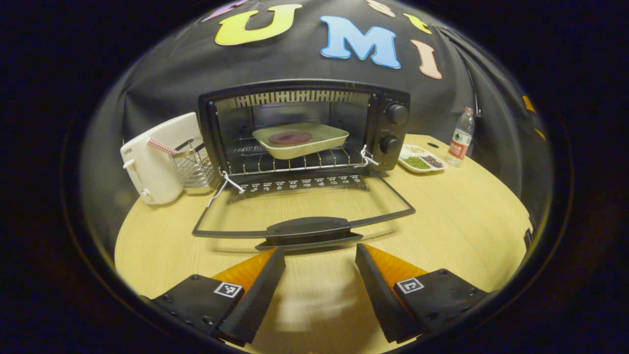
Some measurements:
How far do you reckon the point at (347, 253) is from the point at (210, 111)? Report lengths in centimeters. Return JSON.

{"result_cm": 30.1}

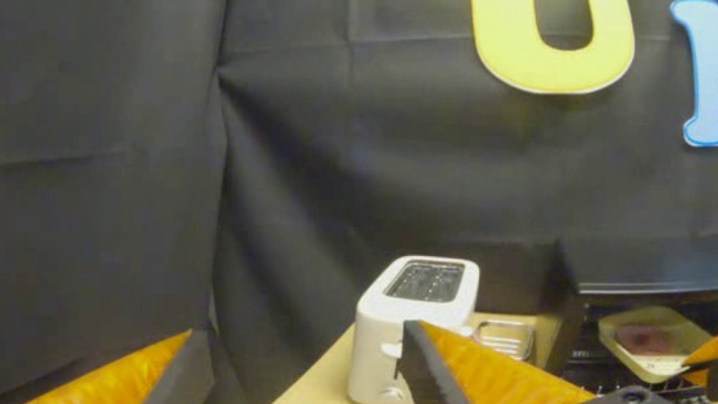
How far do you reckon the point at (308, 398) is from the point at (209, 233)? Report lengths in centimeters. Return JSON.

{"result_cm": 44.2}

